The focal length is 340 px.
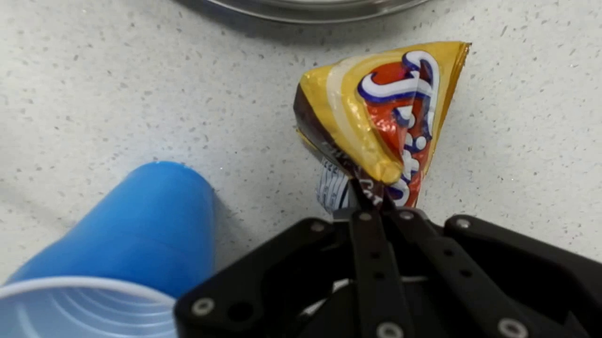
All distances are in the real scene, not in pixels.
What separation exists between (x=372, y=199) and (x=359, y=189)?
0.011 metres

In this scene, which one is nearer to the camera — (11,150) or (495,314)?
(495,314)

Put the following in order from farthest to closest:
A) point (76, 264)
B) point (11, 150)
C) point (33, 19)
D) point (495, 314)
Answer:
point (11, 150) > point (33, 19) > point (76, 264) > point (495, 314)

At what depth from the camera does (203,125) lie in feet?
0.678

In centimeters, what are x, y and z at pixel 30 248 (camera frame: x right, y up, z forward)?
(-18.4, -5.4, 23.3)

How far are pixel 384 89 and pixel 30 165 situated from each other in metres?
0.210

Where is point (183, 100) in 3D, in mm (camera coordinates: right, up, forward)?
(-69, 40, 199)

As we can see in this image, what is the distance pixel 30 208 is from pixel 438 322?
24.8cm

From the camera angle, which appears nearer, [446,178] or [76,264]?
[76,264]

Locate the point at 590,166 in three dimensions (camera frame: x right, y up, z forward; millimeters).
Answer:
(205, 2, 247)

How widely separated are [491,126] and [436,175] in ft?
0.154

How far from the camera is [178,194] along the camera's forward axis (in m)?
0.180

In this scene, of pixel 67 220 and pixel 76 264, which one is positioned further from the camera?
pixel 67 220

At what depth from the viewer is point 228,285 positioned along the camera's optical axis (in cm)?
9.3

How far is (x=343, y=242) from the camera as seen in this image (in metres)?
0.123

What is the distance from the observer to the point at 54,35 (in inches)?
6.97

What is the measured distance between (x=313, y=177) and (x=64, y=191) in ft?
0.518

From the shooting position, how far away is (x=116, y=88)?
0.630ft

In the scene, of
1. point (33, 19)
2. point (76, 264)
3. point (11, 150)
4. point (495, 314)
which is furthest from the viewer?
point (11, 150)

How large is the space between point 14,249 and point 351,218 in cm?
23.9

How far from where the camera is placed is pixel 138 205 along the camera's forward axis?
15.6 cm

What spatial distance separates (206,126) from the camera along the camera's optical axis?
0.207 meters

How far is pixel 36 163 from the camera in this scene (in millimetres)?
207
